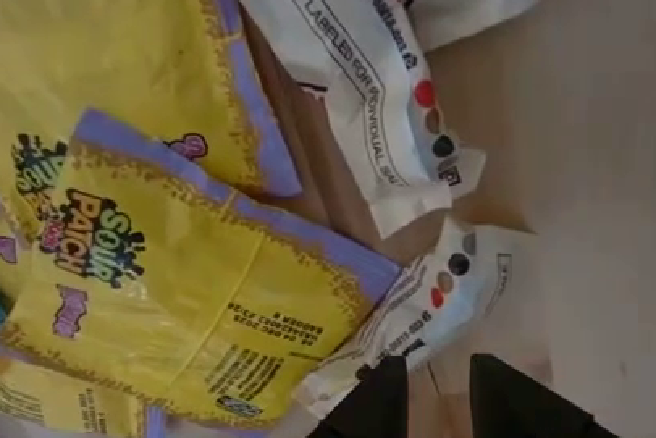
Q1. Can you tell me if the yellow packet at (227, 291) is right or left of the white packet at (446, 291) in this shot?
A1. left

Q2. For grasp planning: is the width of the yellow packet at (227, 291) more than 14 centimeters? (yes/no)
A2. no

